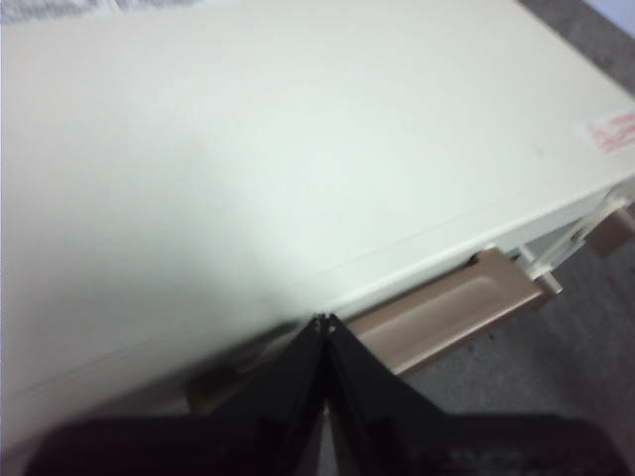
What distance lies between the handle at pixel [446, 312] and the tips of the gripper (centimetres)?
6.3 cm

